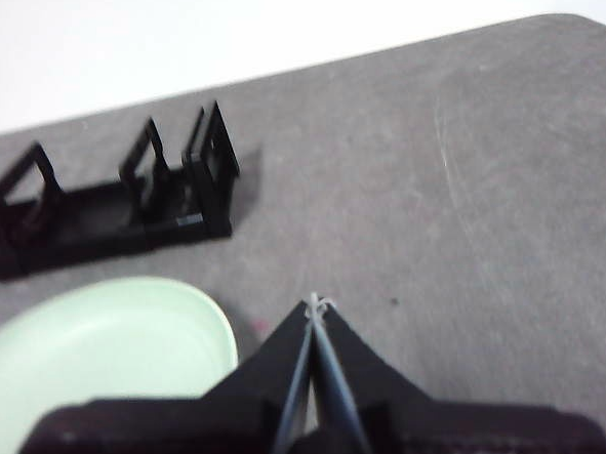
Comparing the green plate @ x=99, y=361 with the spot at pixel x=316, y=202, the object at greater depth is the spot at pixel x=316, y=202.
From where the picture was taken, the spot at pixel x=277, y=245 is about 374 mm away.
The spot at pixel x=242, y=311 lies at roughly 322 mm from the camera.
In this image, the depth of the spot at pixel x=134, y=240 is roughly 398 mm.
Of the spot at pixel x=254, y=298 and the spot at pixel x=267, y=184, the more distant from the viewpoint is the spot at pixel x=267, y=184.
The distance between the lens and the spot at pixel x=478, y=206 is 357 mm.
